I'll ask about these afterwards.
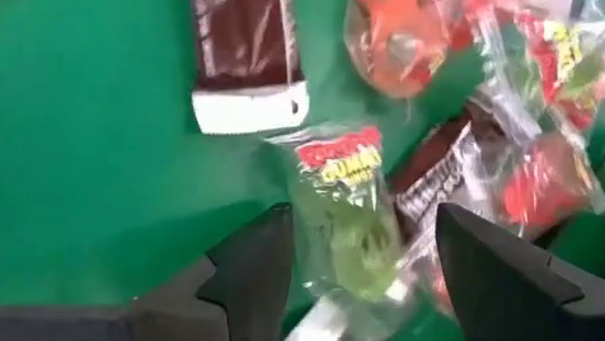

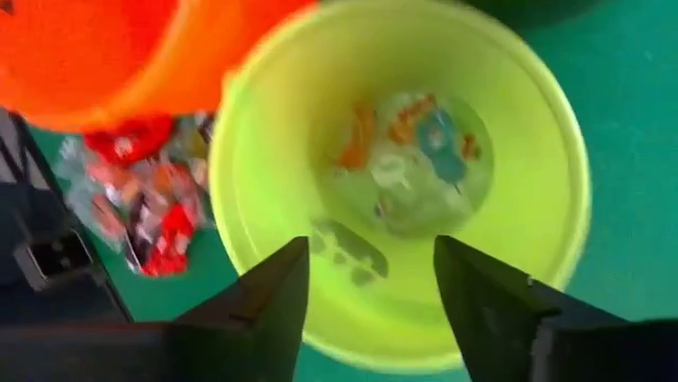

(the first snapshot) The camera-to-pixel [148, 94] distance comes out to 4.2 inches.
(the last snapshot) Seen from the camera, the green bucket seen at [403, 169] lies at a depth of 8.8 inches.
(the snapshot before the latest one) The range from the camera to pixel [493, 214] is 5.1 inches.
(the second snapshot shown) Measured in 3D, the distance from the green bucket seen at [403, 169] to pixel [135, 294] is 12.3 inches.
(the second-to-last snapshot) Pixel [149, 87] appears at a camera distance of 4.2 inches.
